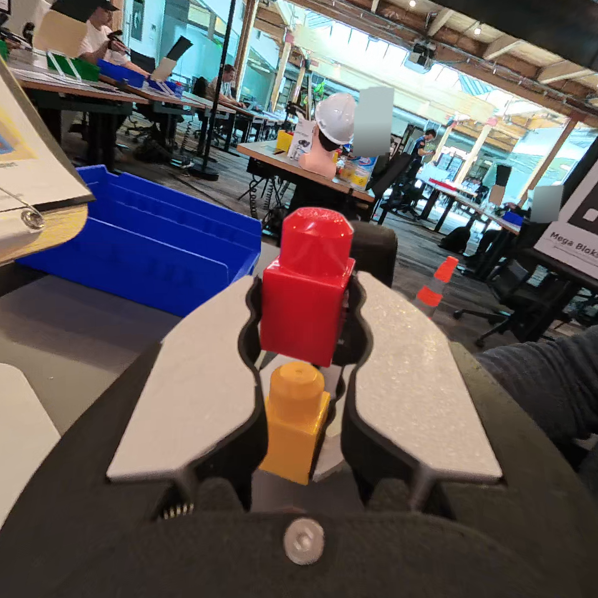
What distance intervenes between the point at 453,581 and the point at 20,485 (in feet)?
0.994

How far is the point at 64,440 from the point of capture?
68mm

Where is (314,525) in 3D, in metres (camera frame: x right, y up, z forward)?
(0.003, -0.034, 0.050)

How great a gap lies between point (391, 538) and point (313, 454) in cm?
12.6

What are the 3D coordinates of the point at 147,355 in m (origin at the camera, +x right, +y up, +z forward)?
(-0.039, -0.015, 0.089)

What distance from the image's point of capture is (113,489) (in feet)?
0.194

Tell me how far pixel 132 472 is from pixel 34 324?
0.397 m

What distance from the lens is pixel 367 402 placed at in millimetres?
74

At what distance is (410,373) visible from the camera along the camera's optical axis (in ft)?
0.267

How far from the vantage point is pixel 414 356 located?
0.284 ft

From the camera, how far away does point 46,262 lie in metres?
0.439

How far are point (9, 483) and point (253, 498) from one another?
0.173m

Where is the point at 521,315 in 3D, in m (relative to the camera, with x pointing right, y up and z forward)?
(1.730, -0.127, 2.539)

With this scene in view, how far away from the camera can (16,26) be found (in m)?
5.028

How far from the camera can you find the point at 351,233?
126mm

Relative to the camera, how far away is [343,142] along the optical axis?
5.376 ft
